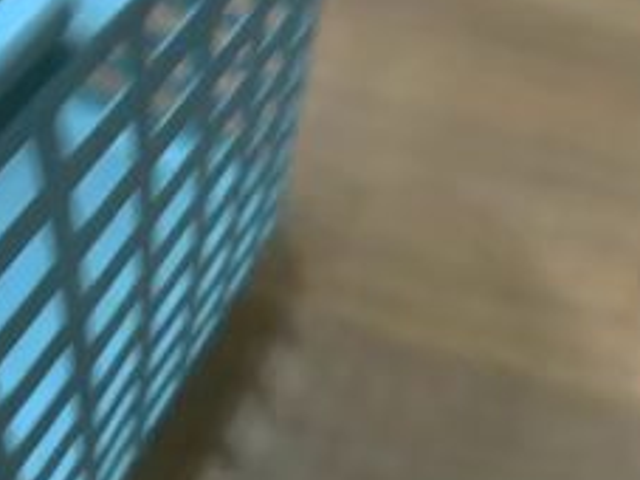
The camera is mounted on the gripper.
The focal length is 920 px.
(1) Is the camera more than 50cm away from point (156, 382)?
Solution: No
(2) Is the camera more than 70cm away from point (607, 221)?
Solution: No
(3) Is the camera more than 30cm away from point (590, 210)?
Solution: Yes
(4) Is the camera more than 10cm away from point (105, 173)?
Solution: Yes
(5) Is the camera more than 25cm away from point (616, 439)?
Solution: Yes
